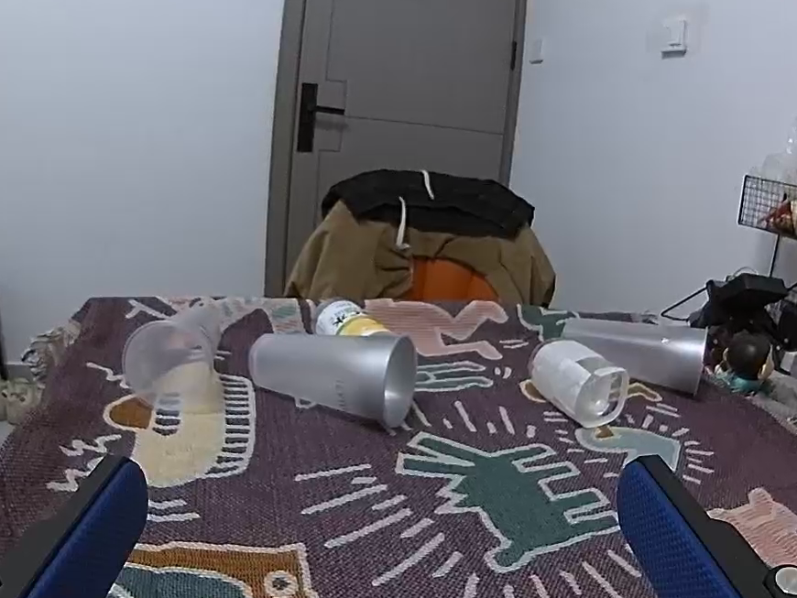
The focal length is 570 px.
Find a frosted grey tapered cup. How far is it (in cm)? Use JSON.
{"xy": [355, 375], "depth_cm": 48.6}
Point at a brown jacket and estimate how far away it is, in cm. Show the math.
Position in the image: (351, 258)
Edges: (301, 250), (547, 257)
Apparent span = √((547 - 301)² + (257 - 250)²) = 246 px
Physical span ≈ 57.8 cm
Distance from the camera = focal length × physical span / apparent span = 570 × 57.8 / 246 = 133.9 cm
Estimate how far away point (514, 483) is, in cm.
43.2
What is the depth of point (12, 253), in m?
1.684
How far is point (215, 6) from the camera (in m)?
1.638
